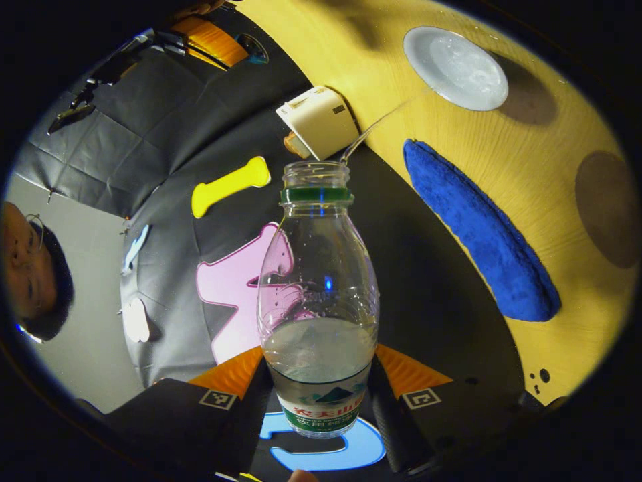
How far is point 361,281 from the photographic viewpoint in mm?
98

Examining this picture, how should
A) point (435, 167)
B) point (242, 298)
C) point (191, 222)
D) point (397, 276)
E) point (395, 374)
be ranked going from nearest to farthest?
point (395, 374)
point (435, 167)
point (397, 276)
point (242, 298)
point (191, 222)

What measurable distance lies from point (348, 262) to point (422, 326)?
33.6 centimetres

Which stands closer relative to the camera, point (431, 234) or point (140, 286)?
point (431, 234)

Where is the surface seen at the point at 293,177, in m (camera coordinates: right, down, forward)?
(-0.013, -0.035, 0.099)

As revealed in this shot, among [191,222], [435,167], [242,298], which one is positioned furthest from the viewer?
[191,222]

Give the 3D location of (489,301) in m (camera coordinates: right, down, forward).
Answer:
(0.329, 0.131, 0.308)

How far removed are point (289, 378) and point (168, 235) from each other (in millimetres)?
750

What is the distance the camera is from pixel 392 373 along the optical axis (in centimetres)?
9.2

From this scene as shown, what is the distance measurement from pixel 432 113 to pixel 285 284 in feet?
0.891

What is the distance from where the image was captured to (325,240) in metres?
0.095

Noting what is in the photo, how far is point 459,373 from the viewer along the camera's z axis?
267 millimetres

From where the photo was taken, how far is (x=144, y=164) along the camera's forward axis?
0.595 m

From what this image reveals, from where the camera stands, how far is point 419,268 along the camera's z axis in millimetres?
382

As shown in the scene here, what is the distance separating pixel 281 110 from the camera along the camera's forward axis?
423 millimetres

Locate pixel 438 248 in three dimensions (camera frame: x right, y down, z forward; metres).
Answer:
(0.233, 0.016, 0.387)

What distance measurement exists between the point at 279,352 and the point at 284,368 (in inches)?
0.44

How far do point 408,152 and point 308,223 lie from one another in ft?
1.075

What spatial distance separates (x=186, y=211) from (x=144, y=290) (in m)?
0.389

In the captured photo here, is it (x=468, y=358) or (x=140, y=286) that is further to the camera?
(x=140, y=286)

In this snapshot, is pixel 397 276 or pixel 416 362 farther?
pixel 397 276

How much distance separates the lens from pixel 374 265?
1.345 ft

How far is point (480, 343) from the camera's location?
0.281m
